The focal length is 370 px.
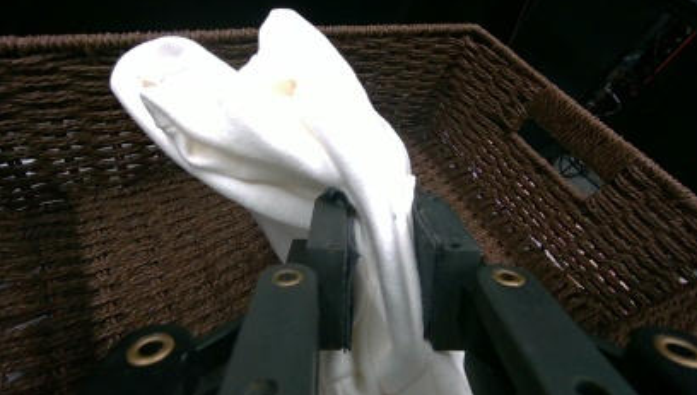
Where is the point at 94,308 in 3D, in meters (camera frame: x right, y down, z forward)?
(-0.147, 0.064, 0.212)

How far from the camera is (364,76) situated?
0.304 m

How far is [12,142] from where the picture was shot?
0.656ft

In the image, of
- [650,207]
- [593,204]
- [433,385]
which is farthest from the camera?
[593,204]

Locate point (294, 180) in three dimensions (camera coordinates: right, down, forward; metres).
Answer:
(-0.015, -0.005, 0.106)

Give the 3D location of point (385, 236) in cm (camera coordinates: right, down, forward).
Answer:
(0.9, 0.9, 8.9)

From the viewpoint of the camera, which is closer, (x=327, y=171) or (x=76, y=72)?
(x=327, y=171)

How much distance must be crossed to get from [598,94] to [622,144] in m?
1.587

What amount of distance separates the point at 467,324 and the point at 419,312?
0.044 feet

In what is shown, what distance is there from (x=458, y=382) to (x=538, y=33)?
4.456ft

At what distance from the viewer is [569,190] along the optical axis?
0.962ft

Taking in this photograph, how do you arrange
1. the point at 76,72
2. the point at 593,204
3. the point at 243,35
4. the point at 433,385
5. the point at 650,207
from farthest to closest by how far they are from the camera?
the point at 593,204 → the point at 650,207 → the point at 243,35 → the point at 76,72 → the point at 433,385

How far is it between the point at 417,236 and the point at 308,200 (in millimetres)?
39

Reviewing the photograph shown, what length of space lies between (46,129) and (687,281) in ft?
1.318

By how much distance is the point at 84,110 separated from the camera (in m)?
0.209

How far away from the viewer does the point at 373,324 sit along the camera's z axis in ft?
0.300

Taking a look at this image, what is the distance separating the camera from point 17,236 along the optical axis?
0.225 meters

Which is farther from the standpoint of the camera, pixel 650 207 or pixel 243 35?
pixel 650 207

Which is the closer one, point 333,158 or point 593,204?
point 333,158

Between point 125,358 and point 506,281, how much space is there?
0.065 metres

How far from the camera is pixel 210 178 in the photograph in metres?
0.115

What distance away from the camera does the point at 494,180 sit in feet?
1.138

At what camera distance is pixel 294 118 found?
9.7 centimetres
